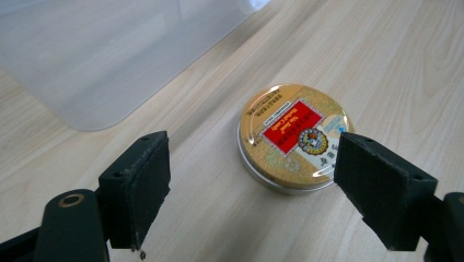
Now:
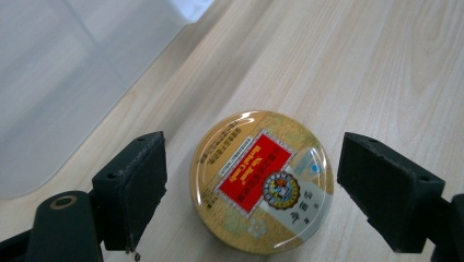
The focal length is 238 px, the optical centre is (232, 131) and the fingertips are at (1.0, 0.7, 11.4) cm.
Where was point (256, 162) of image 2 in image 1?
[293, 119]
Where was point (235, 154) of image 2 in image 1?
[277, 112]
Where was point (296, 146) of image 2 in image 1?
[326, 112]
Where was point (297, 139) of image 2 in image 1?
[327, 107]
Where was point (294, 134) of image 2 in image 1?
[325, 104]
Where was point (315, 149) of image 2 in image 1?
[342, 116]
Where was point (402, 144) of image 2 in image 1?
[413, 134]
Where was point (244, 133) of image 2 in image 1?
[284, 98]
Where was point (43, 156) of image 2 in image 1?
[115, 105]
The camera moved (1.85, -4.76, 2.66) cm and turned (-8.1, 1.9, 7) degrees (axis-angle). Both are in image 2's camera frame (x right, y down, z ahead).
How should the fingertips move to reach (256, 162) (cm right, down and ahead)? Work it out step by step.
In image 1: (293, 119)
Lens distortion: small
With the camera's turn undone = (293, 119) rotated by (8.1, -1.9, -7) degrees = (282, 78)
Disparity in y = 78 - 162 = -84 px
Pixels from centre = 78 - 131 = -53 px
Depth = (focal length * move down - pixels from centre * move ahead) / disparity = (238 * (-4.76) - (-53) * 2.66) / (-84) = (-1132.88 - (-140.98)) / (-84) = -991.9 / (-84) = 11.8 cm
Right of the camera = (x - centre x) * depth / focal length = (256 - 232) * 11.8 / 238 = 1.2 cm
Down from the camera = (y - centre y) * depth / focal length = (162 - 131) * 11.8 / 238 = 1.5 cm
Offset = (right, down, depth) - fingertips = (1.2, 1.5, 11.8) - (1.0, 0.7, 11.4) = (0.2, 0.8, 0.4) cm
Between the fingers? yes
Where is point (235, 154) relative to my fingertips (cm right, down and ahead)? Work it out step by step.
In image 1: (277, 112)
Lens distortion: small
With the camera's turn undone = (277, 112) rotated by (8.1, -1.9, -7) degrees = (265, 73)
Disparity in y = 73 - 154 = -81 px
Pixels from centre = 73 - 131 = -58 px
Depth = (focal length * move down - pixels from centre * move ahead) / disparity = (238 * (-4.76) - (-58) * 2.66) / (-81) = (-1132.88 - (-154.28)) / (-81) = -978.6 / (-81) = 12.1 cm
Right of the camera = (x - centre x) * depth / focal length = (235 - 232) * 12.1 / 238 = 0.2 cm
Down from the camera = (y - centre y) * depth / focal length = (154 - 131) * 12.1 / 238 = 1.2 cm
Offset = (right, down, depth) - fingertips = (0.2, 1.2, 12.1) - (1.0, 0.7, 11.4) = (-0.8, 0.5, 0.7) cm
Between the fingers? yes
